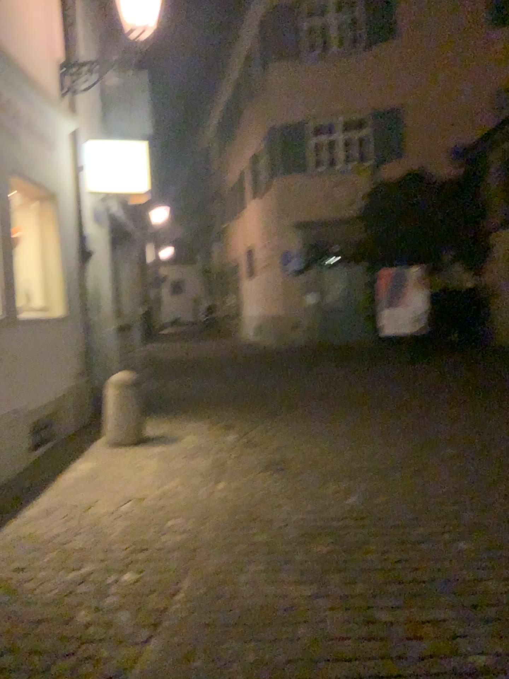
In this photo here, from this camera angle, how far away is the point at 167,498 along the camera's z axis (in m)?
4.10

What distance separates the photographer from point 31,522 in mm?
3689

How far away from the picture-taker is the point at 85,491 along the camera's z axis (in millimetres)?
4297

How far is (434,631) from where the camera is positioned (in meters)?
2.44

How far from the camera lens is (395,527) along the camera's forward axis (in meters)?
3.53

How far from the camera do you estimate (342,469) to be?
185 inches

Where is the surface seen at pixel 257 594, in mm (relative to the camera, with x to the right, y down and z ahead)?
(18, 1277, 2754)

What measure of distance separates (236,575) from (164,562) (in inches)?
16.7

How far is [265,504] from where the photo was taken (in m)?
3.96

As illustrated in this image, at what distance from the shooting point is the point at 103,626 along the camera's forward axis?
2498mm

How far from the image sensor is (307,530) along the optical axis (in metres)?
3.49

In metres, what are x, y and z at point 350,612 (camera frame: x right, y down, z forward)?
(0.44, 1.28, 2.59)

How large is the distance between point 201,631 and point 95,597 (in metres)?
0.61

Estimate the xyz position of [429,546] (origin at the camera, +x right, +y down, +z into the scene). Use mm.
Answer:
(1019, 1239, 3268)
